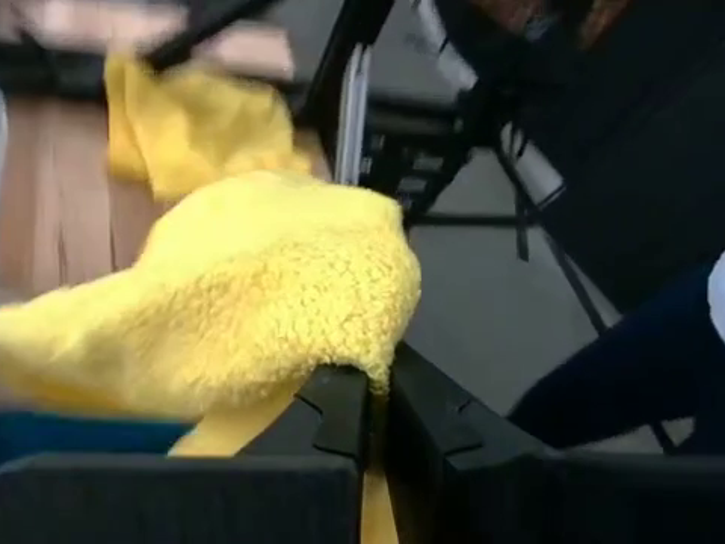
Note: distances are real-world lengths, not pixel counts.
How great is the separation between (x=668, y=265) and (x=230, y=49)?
5.704 feet

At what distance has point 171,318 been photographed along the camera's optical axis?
108mm

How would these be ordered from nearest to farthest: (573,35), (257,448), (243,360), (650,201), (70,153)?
(257,448)
(243,360)
(70,153)
(573,35)
(650,201)

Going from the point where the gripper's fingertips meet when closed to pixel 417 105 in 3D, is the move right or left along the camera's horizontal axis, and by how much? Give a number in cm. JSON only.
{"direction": "right", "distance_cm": 6.8}

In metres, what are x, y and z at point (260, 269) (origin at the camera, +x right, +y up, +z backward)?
(-0.022, 0.000, -0.105)

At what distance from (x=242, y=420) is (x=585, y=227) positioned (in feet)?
7.107

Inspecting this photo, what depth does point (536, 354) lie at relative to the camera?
5.685 ft

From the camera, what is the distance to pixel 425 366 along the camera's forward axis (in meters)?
0.088

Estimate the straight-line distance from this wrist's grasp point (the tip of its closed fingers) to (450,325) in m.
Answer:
1.568

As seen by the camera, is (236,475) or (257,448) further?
(257,448)

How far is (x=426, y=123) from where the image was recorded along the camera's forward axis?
2.110ft

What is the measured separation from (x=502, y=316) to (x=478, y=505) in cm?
179.0

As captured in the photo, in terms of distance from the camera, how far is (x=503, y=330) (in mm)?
1734

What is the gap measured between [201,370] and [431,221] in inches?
72.50

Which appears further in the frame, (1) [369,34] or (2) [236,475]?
(1) [369,34]

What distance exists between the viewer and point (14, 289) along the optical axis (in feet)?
1.106

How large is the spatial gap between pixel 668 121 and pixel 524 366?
95.7 cm

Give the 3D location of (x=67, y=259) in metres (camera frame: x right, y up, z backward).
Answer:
(-0.232, 0.010, -0.367)

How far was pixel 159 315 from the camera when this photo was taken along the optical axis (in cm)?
10.8

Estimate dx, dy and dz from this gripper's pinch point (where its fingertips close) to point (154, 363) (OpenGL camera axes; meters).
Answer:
(-0.050, -0.001, 0.000)

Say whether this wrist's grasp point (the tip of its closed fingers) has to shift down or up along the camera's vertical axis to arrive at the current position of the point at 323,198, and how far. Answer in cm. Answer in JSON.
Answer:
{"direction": "up", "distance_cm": 4.0}

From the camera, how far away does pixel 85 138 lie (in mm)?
436

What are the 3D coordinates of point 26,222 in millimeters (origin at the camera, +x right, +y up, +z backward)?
(-267, 39, -368)

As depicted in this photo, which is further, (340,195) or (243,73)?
(243,73)

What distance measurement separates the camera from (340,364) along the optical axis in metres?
0.087

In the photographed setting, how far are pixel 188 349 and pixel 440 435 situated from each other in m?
0.066

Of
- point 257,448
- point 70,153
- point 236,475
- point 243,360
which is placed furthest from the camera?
point 70,153
